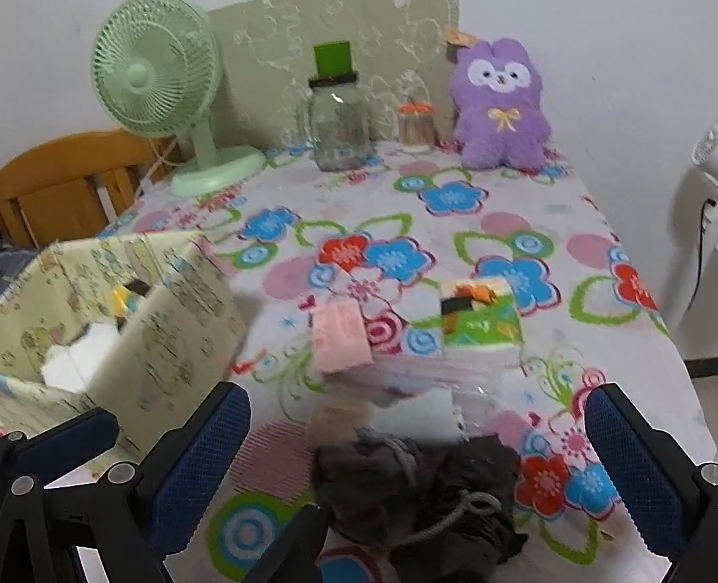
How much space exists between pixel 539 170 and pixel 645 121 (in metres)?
0.285

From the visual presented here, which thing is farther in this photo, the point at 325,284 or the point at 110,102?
the point at 110,102

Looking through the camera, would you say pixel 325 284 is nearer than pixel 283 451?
No

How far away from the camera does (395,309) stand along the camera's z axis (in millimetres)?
323

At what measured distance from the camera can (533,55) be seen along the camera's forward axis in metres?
0.525

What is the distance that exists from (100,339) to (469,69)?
55.6 centimetres

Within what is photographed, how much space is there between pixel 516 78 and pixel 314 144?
0.989 ft

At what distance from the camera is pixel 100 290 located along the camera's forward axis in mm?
311

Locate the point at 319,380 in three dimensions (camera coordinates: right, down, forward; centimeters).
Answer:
(-2.8, 6.1, 27.7)

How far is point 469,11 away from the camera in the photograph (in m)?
0.505

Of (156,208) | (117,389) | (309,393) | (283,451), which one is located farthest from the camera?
(156,208)

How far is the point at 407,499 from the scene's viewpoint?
6.98 inches

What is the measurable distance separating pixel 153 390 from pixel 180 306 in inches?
2.19

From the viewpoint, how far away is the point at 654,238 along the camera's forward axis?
2.196 ft

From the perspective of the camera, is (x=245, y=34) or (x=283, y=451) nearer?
(x=283, y=451)

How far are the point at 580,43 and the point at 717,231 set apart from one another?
392mm

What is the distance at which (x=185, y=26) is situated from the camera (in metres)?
0.404

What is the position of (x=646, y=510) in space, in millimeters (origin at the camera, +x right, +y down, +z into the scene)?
(59, 49, 62)

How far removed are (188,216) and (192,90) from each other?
0.172 metres

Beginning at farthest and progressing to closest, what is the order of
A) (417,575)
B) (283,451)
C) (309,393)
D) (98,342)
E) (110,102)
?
1. (110,102)
2. (98,342)
3. (309,393)
4. (283,451)
5. (417,575)

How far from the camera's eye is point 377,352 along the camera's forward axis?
0.949 feet

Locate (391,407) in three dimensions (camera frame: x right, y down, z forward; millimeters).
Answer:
(18, 67, 230)

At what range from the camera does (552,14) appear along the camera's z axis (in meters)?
0.475
